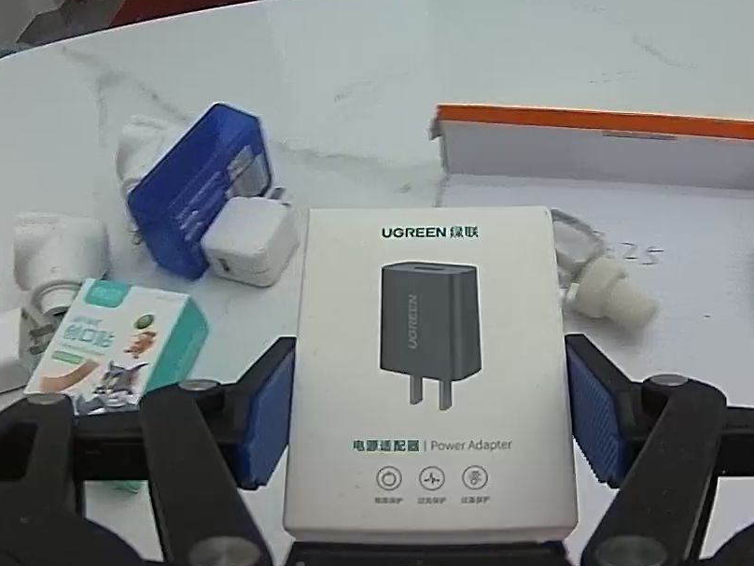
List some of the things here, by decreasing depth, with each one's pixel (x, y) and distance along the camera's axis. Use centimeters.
- blue box: [223, 156]; 37.0 cm
- white power adapter: [251, 240]; 35.6 cm
- teal and white box: [117, 343]; 30.9 cm
- black power adapter: [429, 318]; 13.1 cm

